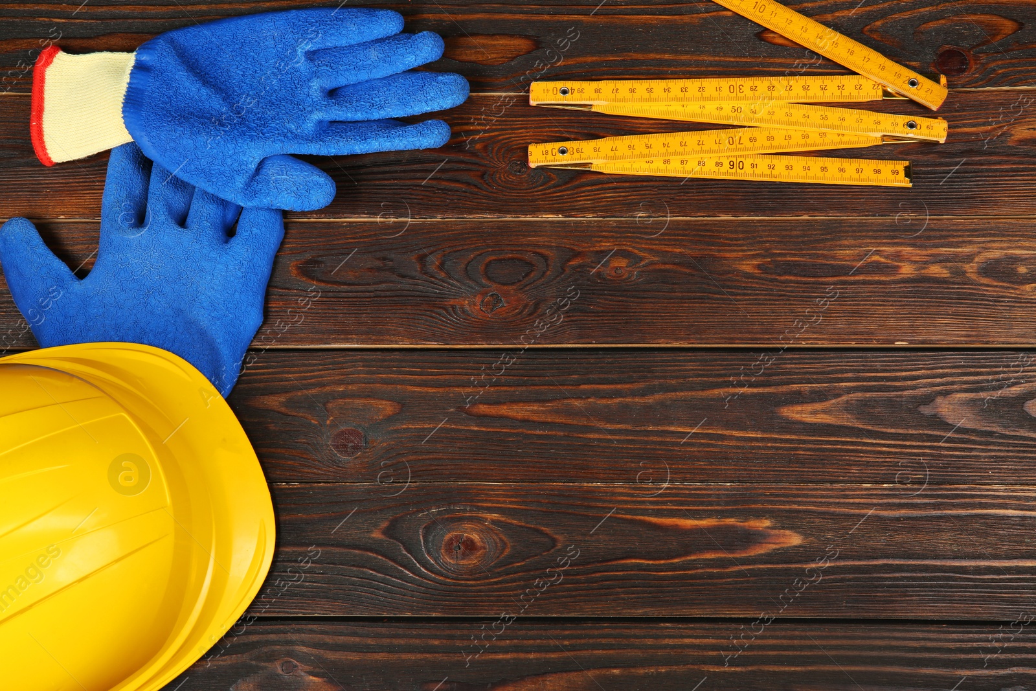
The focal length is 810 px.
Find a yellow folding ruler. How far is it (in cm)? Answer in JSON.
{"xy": [728, 155], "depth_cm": 40.6}
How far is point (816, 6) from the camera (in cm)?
41.1
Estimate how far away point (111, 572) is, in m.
0.300
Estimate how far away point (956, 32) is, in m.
0.408
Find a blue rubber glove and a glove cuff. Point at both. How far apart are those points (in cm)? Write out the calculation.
Blue rubber glove: pixel (284, 98), depth ~ 39.6 cm
Glove cuff: pixel (78, 103), depth ~ 40.2 cm
Gap in the image plane ~ 10.4 cm
Depth gap = 40.2 - 39.6 = 0.6 cm
Distance = sqrt(gap in the image plane**2 + depth gap**2) = sqrt(10.4**2 + 0.6**2) = 10.4 cm
